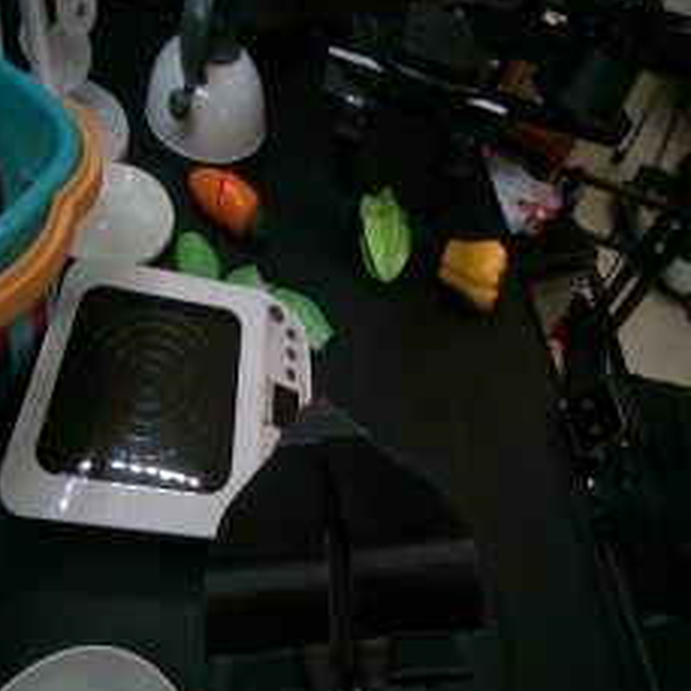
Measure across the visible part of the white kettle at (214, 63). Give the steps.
Real size ≈ 9.0 cm
Edges: (155, 63), (251, 63)
Size in the image = 251 − 155 = 96 px
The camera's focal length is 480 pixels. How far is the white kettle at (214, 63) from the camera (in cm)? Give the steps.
Distance from the camera = focal length × real size / size in the image = 480 × 9.0 / 96 = 45.0 cm
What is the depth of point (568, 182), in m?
0.891
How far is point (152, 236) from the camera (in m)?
0.385
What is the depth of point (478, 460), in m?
0.361
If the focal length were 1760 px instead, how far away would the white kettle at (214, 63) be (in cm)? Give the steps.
Distance from the camera = focal length × real size / size in the image = 1760 × 9.0 / 96 = 165.0 cm
